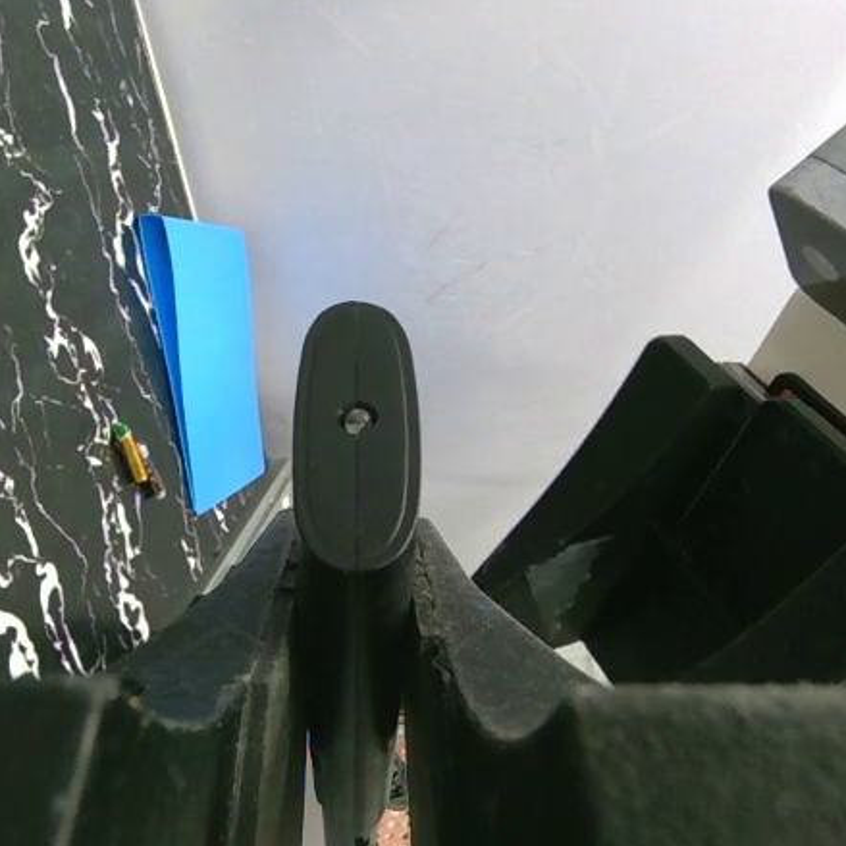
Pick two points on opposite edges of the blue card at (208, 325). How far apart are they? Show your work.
Actual span ≈ 22.9 cm
Endpoints: (188, 220), (240, 489)
Span in pixels = sqrt((240 - 188)^2 + (489 - 220)^2) = 274 px
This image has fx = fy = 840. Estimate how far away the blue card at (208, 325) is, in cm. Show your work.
Distance from the camera = focal length * actual span / span in pixels = 840 * 22.9 / 274 = 70.2 cm
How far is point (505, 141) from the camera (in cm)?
70.3
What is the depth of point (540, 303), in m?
0.75
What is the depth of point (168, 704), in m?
0.07
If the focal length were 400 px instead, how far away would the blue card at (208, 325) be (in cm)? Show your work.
Distance from the camera = focal length * actual span / span in pixels = 400 * 22.9 / 274 = 33.4 cm
